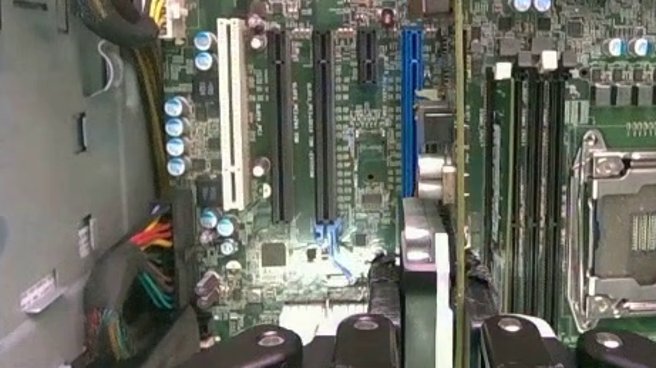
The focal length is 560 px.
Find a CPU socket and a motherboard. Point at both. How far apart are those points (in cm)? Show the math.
CPU socket: at (643, 223), depth ~ 27.4 cm
Motherboard: at (633, 60), depth ~ 26.8 cm
Gap across the image ~ 8.0 cm
Depth gap = 27.4 - 26.8 = 0.6 cm
Distance = sqrt(gap across the image**2 + depth gap**2) = sqrt(8.0**2 + 0.6**2) = 8.0 cm
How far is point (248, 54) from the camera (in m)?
0.257
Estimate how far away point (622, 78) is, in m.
0.268
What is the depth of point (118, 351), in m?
0.198
